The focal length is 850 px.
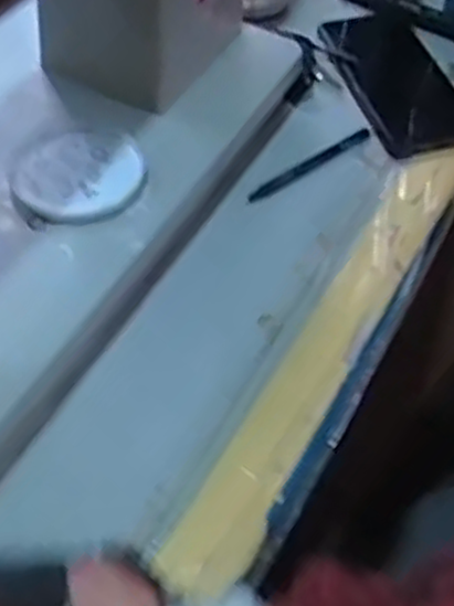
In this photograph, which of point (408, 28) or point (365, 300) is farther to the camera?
point (408, 28)

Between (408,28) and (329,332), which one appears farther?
(408,28)

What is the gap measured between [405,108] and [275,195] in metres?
0.303

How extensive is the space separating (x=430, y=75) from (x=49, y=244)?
414 mm

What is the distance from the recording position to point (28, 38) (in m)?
0.619

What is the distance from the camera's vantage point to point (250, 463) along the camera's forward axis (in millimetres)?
509

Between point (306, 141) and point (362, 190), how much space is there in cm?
6.6

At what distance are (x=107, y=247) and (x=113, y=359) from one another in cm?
8.1

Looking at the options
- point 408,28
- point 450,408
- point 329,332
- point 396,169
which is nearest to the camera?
point 329,332

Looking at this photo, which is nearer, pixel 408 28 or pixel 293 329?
pixel 293 329

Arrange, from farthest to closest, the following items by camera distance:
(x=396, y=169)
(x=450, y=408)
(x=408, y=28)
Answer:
1. (x=450, y=408)
2. (x=408, y=28)
3. (x=396, y=169)

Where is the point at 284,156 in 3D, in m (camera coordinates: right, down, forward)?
(0.043, -0.114, 0.670)

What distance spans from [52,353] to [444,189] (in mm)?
335

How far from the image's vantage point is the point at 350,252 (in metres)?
0.620

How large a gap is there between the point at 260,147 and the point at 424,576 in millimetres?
391

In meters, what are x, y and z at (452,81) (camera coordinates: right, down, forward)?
(0.188, -0.187, 0.745)

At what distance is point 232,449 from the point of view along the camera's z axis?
0.512 meters

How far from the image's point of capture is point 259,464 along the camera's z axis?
51.0 cm

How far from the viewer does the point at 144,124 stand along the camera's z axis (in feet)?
1.979

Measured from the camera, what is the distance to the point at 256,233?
0.617m

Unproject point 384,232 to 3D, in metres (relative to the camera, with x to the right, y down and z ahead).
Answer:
(0.112, -0.051, 0.631)

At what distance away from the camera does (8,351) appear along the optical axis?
0.479 meters

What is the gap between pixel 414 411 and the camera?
1252 mm
